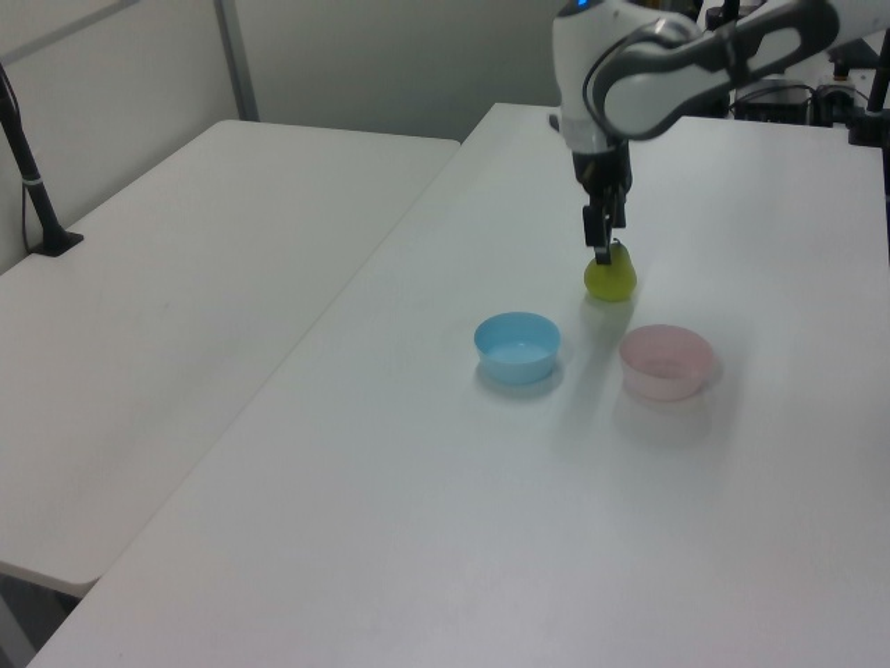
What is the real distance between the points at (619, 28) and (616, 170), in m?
0.18
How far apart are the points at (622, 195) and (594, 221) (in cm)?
8.5
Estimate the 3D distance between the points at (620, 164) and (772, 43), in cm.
28.2
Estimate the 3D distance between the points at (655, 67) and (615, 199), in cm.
26.0
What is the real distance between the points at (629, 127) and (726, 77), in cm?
11.4
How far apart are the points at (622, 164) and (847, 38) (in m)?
0.32
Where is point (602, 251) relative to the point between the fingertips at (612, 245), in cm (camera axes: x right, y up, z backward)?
-2.4, -1.3, 5.4
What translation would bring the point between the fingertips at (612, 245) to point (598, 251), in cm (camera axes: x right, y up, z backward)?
-3.0, -1.3, 5.4
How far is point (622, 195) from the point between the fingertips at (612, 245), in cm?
7.6
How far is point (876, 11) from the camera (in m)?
0.84
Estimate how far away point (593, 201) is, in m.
1.14
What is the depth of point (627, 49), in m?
0.95
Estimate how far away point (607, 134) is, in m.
1.07
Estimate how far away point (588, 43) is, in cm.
100.3
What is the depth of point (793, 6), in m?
0.84
